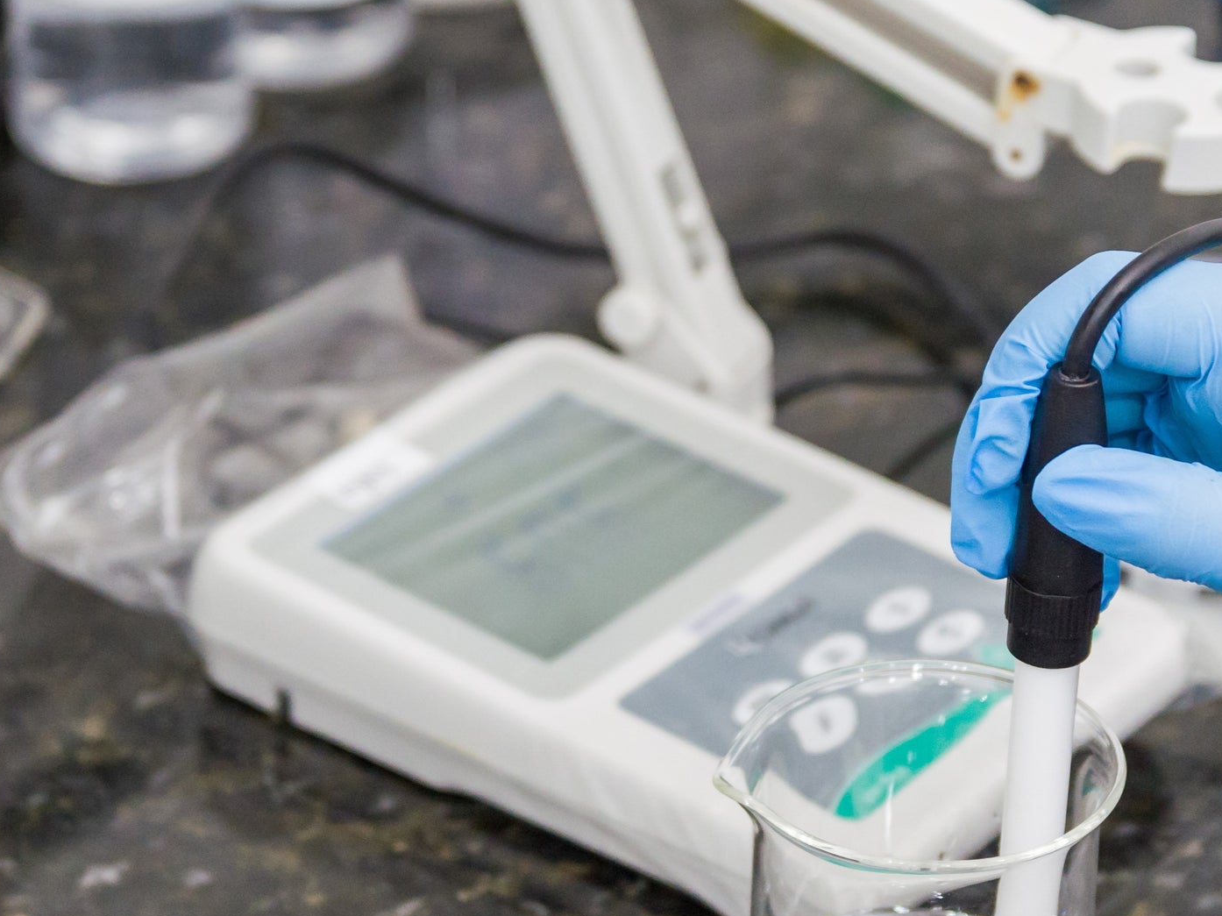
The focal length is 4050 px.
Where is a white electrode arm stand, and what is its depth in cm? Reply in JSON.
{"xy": [833, 4], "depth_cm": 96.4}
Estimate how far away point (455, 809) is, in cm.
93.4
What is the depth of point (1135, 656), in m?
0.92
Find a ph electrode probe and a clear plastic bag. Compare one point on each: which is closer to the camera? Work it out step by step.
Ph electrode probe: at (1056, 655), depth: about 77.6 cm
Clear plastic bag: at (211, 433), depth: about 104.4 cm
Comparison: 77.6 < 104.4
Answer: ph electrode probe
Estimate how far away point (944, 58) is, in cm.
95.3
